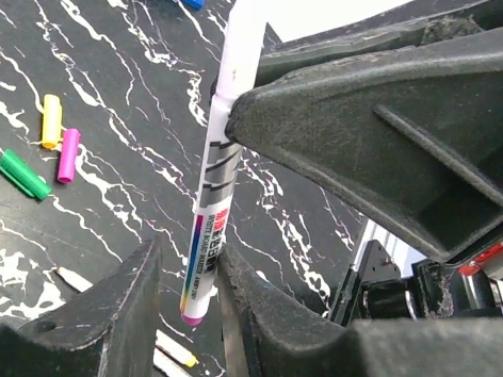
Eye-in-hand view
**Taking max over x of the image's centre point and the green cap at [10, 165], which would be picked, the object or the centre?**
The centre.

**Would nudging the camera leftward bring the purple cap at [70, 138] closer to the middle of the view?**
Yes.

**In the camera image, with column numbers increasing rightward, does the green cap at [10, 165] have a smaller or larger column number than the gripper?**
Smaller.

